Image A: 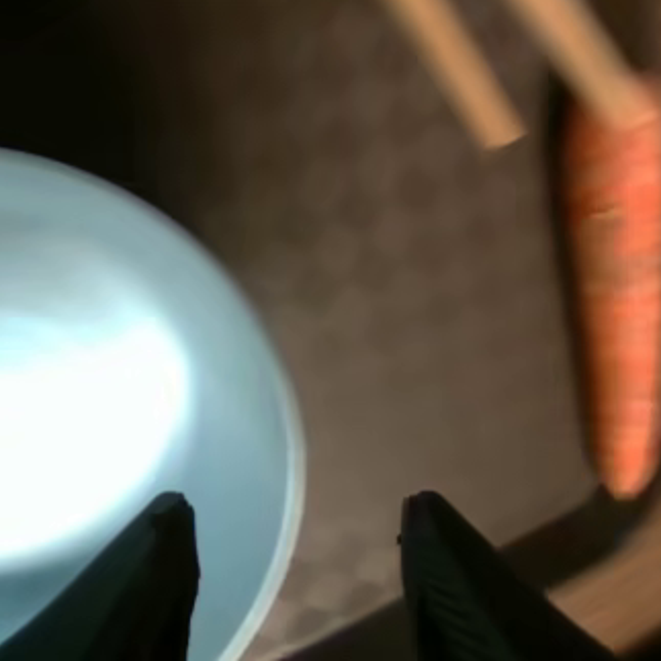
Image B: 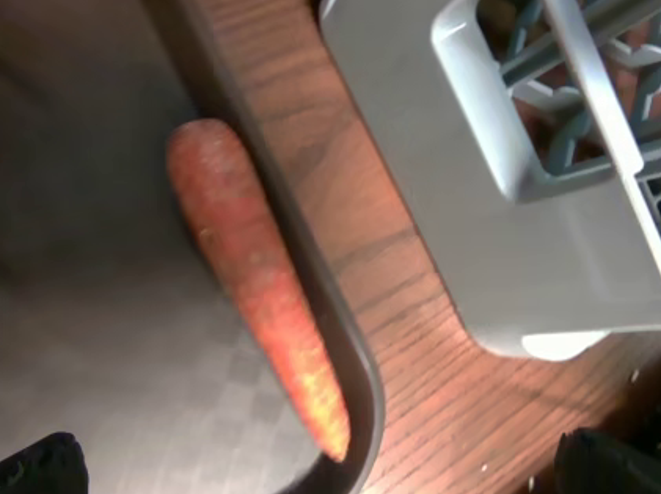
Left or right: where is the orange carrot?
Left
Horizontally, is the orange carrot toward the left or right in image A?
Right
